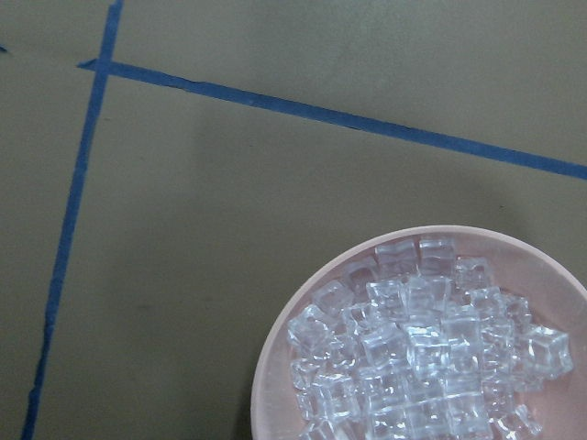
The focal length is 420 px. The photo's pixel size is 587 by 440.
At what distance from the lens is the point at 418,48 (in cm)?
31.3

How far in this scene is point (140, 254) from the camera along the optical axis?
1.060 feet

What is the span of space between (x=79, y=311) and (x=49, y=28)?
214 millimetres

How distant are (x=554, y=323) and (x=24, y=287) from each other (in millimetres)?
373

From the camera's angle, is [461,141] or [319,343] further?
[461,141]

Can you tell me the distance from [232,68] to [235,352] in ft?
0.707

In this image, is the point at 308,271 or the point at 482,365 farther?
the point at 308,271

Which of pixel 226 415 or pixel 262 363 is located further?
pixel 226 415

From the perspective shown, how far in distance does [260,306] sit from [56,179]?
182 mm

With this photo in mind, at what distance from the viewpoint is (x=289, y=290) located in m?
0.324

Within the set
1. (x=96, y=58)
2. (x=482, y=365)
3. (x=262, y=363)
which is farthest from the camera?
(x=96, y=58)

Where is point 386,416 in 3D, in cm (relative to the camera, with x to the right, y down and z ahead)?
(5.8, 12.4, 26.5)

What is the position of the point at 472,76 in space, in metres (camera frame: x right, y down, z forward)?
(0.132, -0.105, 0.314)

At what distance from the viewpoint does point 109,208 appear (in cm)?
32.1

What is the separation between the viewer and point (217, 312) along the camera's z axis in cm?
32.5

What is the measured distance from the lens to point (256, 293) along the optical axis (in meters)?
0.324

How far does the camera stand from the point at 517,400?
0.277 metres

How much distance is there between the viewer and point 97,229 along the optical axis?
322mm

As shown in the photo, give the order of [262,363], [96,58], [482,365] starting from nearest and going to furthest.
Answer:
[262,363], [482,365], [96,58]

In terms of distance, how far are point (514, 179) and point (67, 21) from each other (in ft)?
1.159

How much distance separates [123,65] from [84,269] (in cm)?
15.7

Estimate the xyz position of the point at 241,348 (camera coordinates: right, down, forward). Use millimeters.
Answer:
(-41, 100, 327)

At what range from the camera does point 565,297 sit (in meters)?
0.238
